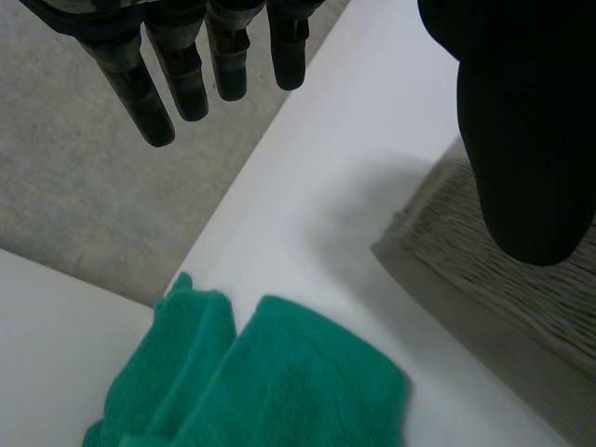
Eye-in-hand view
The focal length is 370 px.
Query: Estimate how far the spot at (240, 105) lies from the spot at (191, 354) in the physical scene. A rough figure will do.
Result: roughly 39 cm
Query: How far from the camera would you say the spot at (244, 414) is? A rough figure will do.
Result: roughly 21 cm
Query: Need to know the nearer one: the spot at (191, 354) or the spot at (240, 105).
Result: the spot at (191, 354)
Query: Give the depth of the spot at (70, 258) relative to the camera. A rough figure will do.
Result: roughly 55 cm
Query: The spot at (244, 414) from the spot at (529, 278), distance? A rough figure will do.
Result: roughly 17 cm
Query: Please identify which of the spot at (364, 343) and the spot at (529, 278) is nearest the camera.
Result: the spot at (529, 278)
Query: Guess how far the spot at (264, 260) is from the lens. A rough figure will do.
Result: roughly 33 cm
